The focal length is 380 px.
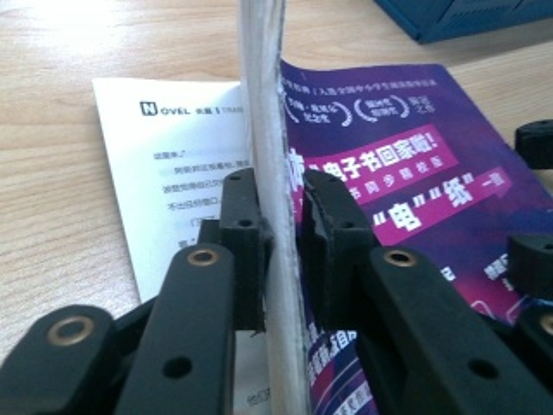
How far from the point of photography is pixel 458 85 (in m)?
0.21

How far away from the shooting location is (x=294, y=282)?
0.282 ft

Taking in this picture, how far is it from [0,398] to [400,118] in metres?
0.17

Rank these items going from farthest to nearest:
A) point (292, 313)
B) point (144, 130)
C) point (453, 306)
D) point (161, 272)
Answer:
point (144, 130) > point (161, 272) > point (292, 313) > point (453, 306)

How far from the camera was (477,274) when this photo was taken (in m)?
0.14

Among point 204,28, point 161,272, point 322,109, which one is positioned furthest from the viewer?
point 204,28

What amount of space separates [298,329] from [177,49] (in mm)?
141

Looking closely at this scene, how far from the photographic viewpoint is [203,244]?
79 mm

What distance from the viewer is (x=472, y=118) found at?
19.3 cm

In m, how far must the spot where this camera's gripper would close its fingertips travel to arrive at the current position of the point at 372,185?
0.05

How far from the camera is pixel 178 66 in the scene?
0.540 ft

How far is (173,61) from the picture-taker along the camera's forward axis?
16.5 cm

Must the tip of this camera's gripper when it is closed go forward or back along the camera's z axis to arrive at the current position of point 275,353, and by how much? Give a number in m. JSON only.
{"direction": "back", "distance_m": 0.025}

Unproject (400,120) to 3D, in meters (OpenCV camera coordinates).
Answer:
(0.056, -0.040, 0.174)

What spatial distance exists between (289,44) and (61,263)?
152 mm

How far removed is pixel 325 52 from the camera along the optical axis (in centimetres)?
20.2

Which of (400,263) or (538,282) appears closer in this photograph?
(400,263)

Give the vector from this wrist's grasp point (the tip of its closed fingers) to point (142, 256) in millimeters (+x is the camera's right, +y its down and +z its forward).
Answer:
(-46, 13, 4)

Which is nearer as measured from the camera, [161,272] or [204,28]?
[161,272]

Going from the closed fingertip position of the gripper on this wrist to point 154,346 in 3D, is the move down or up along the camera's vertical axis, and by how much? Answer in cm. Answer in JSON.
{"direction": "down", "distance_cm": 1.8}

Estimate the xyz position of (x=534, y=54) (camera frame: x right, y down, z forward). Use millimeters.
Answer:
(179, -107, 269)

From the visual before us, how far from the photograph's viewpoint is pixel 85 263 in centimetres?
11.0

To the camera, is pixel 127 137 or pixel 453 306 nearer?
pixel 453 306

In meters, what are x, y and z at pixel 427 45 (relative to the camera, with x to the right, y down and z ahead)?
(0.093, -0.100, 0.236)

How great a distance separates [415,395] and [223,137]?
0.377 feet

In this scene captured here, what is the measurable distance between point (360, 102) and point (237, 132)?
60 mm
